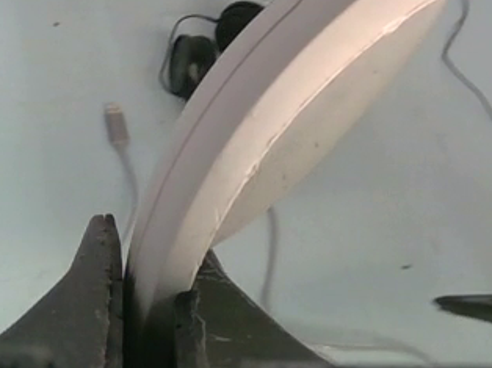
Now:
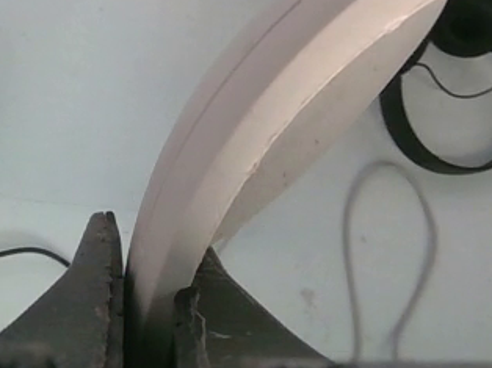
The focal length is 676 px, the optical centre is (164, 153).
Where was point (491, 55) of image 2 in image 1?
hidden
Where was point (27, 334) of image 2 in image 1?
on the gripper
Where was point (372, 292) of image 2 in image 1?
[236, 271]
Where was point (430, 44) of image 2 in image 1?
hidden
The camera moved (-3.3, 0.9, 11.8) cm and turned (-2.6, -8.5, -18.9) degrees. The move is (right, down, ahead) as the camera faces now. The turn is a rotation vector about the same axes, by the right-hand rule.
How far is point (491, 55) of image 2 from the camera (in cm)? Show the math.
Same point in image 1: hidden, so can't triangulate
Depth by eye ≈ 64.2 cm
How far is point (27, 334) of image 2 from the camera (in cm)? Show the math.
Same point in image 1: it moves with the camera, so can't triangulate
Depth by eye ≈ 8.5 cm
